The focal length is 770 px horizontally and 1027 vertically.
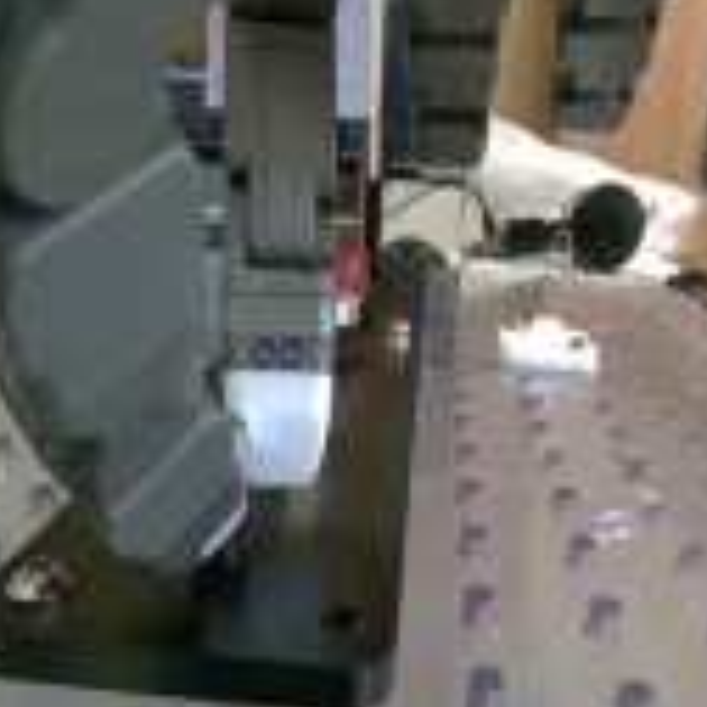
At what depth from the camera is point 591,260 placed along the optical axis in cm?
110.7

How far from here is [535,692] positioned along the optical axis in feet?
0.41

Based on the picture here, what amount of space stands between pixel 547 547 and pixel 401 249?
0.77 metres

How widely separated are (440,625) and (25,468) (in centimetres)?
11.3

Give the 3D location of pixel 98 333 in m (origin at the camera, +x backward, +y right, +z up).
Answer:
(-0.081, -0.026, 0.001)

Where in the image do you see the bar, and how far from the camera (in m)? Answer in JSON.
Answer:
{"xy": [356, 507], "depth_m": 0.155}

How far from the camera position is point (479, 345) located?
1.122 feet

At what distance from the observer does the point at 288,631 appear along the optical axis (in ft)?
0.40

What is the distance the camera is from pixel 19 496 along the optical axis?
183 millimetres

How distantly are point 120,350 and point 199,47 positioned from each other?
1.22 m

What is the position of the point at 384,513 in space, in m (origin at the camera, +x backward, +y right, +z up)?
(-0.161, 0.007, -0.026)

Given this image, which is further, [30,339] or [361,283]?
[361,283]

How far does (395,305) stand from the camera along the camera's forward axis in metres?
0.36

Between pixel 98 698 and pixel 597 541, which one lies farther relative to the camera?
pixel 597 541

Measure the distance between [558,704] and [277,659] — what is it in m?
0.05

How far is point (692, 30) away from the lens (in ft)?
8.50

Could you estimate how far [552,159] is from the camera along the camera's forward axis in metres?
1.22

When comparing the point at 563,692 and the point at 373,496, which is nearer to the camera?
the point at 563,692
